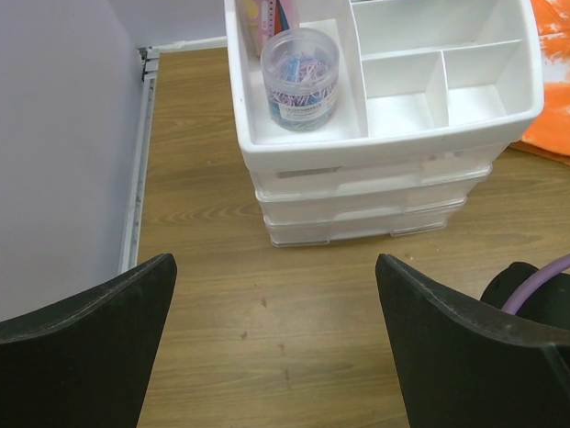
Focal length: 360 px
[request] Let me check the distance from the surface at (x=11, y=227) to the surface at (x=296, y=365).
(A) 25.7 in (B) 6.7 in (C) 13.1 in
[reply] (C)
[request] the depth at the surface at (x=178, y=189)?
(A) 20.8 in (B) 14.5 in
[reply] (A)
[request] What's the range from the camera to the surface at (x=363, y=294)?
(A) 9.7 in (B) 32.2 in (C) 17.7 in
[reply] (C)
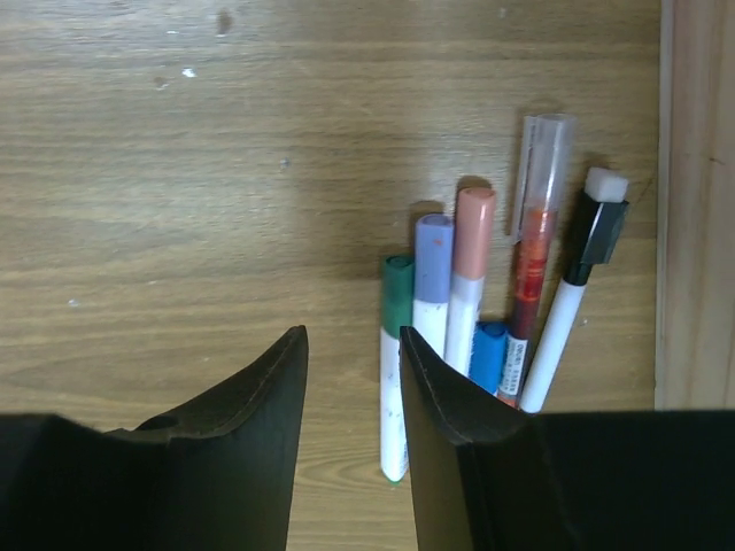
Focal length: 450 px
[request] Let me check the distance from the surface at (x=98, y=44) to the surface at (x=686, y=180).
(A) 3.6 in (B) 7.1 in
[reply] (B)
[request] the depth at the surface at (x=503, y=387)?
(A) 3.7 in (B) 7.5 in
[reply] (B)
[request] What's the range from the camera to the surface at (x=628, y=63)?
(A) 18.8 in (B) 2.8 in (C) 5.3 in (D) 10.0 in
[reply] (C)
